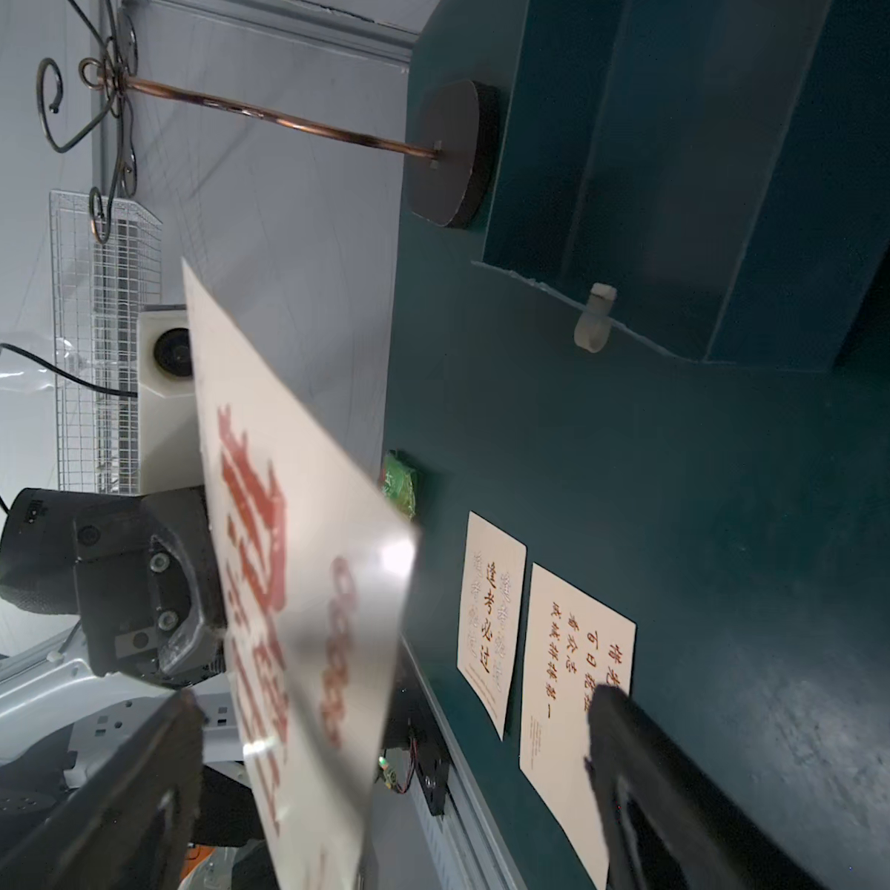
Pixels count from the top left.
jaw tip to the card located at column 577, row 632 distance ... 24 cm
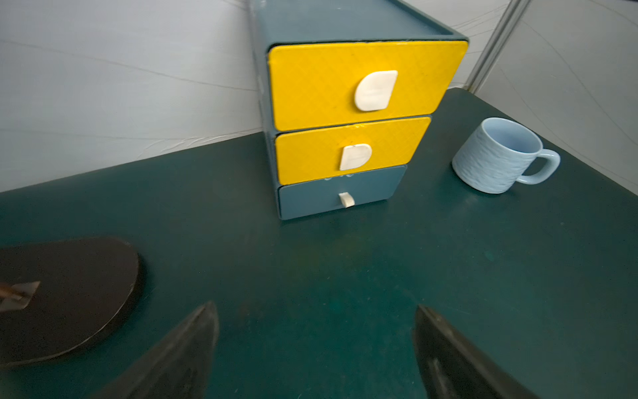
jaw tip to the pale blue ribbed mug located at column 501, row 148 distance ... 39 cm
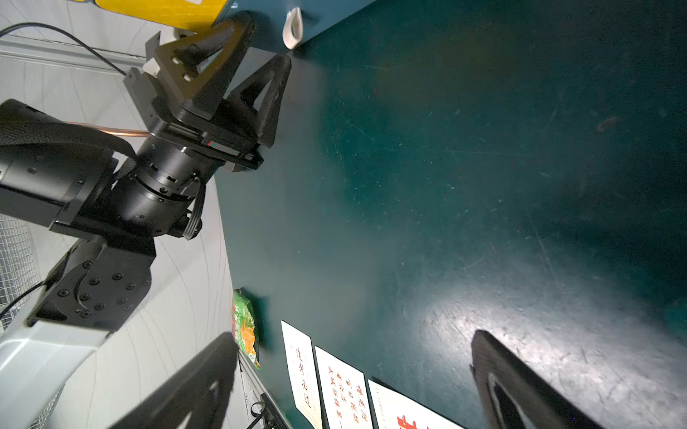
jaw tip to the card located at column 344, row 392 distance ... 23 cm
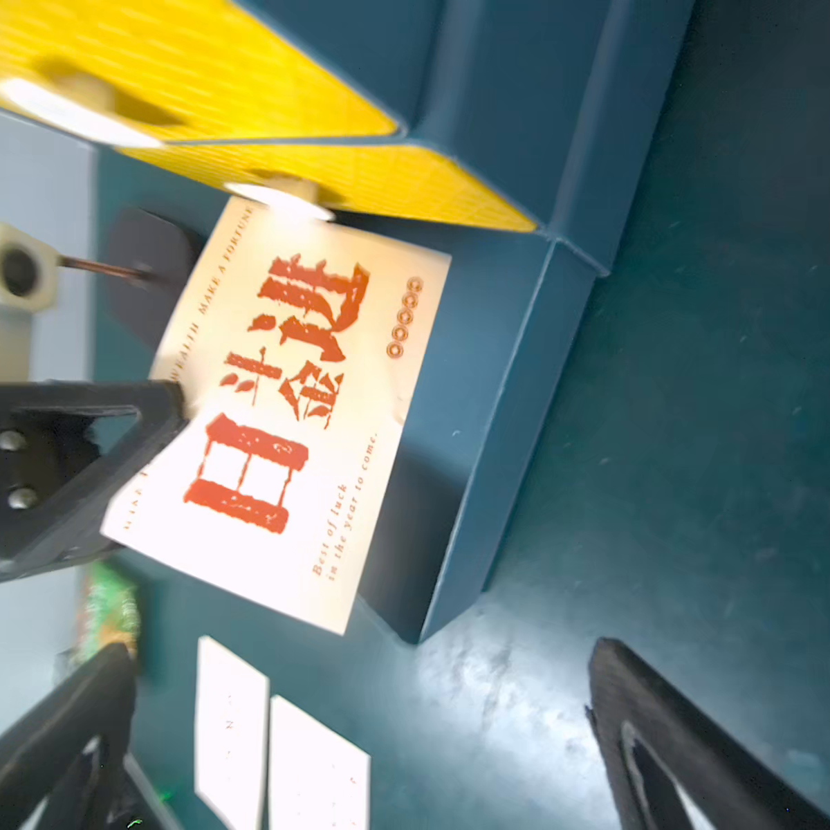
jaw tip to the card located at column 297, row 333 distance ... 11 cm
